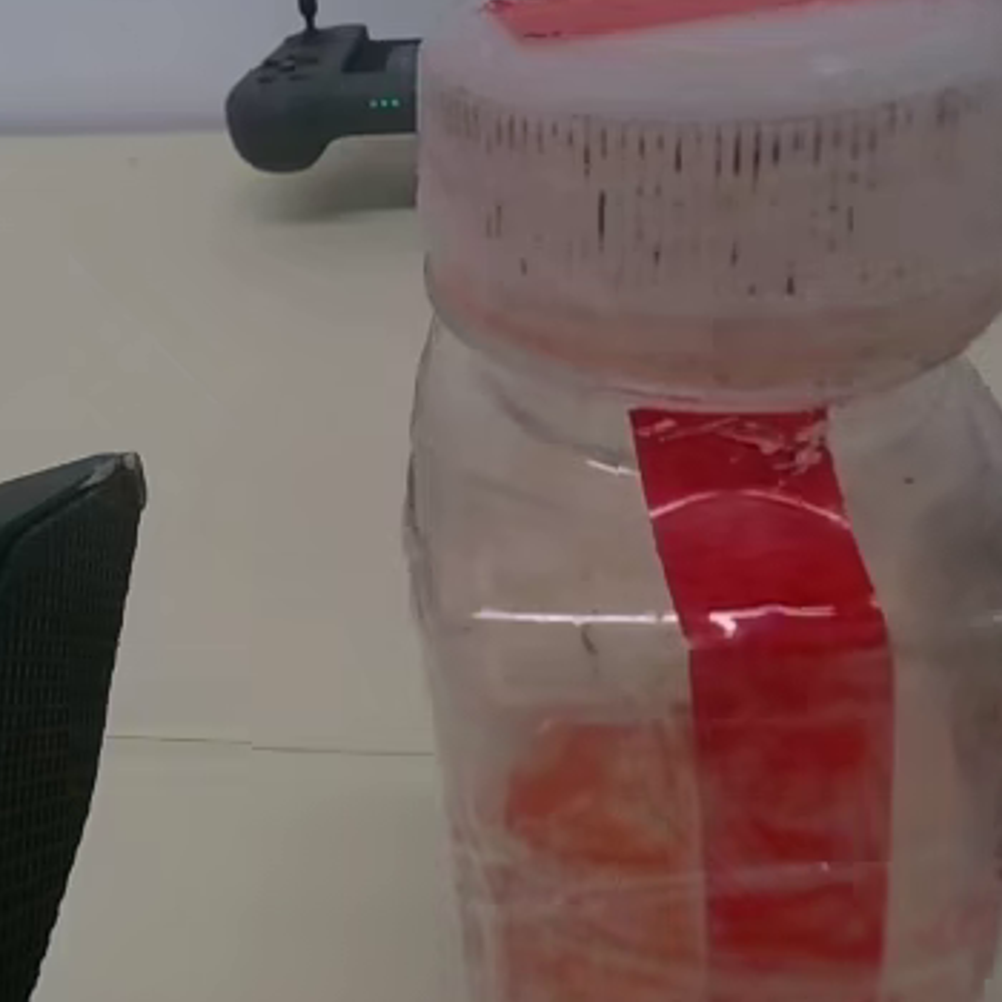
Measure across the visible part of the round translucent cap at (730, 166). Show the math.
Physical size ≈ 2.1 cm
Edge pixels: (720, 15), (746, 389)
Apparent size = √((746 − 720)² + (389 − 15)²) = 375 px
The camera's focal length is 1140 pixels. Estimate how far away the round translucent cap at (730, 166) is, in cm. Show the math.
Depth = focal length × physical size / apparent size = 1140 × 2.1 / 375 = 6.4 cm
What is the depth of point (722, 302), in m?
0.06
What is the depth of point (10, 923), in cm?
6.9
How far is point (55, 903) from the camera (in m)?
0.08
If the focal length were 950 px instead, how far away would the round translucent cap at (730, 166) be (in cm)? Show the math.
Depth = focal length × physical size / apparent size = 950 × 2.1 / 375 = 5.3 cm
